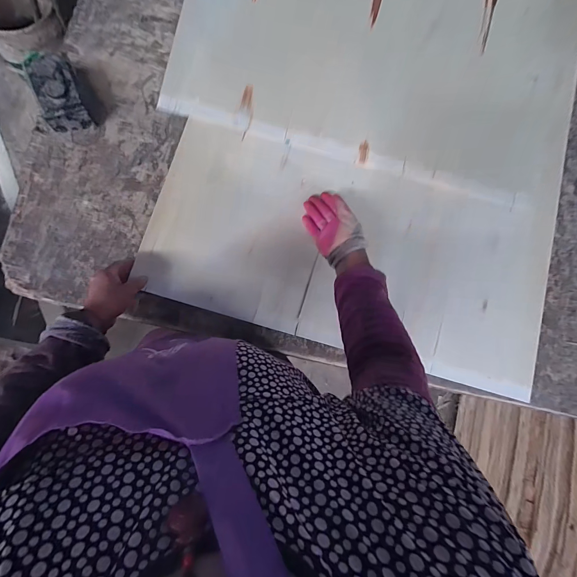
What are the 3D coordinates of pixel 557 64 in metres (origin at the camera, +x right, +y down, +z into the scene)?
(0.638, -0.539, 0.786)

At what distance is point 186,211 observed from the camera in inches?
21.57

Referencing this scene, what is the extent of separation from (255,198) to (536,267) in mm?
651

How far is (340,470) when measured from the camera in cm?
21.3

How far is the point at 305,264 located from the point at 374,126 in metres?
0.348

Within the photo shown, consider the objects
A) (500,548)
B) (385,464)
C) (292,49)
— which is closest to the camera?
(500,548)

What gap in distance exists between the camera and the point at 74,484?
0.599 ft

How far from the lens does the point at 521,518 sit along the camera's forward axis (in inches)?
45.87

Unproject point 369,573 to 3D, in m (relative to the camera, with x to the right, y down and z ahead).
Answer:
(0.041, 0.148, 0.163)

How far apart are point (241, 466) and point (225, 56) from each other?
72.1cm

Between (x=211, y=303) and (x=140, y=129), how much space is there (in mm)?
364

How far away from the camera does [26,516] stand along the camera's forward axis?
0.163m

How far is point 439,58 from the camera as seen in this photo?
0.721 metres

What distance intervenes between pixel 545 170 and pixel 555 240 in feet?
0.533

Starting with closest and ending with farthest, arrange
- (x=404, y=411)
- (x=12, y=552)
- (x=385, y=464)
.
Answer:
(x=12, y=552) → (x=385, y=464) → (x=404, y=411)

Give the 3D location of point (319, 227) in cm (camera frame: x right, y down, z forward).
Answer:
(5.6, -11.9, 60.4)

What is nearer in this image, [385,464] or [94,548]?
[94,548]

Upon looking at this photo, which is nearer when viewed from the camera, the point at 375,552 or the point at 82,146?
the point at 375,552

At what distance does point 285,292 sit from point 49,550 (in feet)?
1.551

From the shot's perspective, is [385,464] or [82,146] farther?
[82,146]

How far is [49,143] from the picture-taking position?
52.4 cm

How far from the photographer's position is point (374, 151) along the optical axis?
66.3 cm

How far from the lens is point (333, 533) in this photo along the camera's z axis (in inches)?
7.01
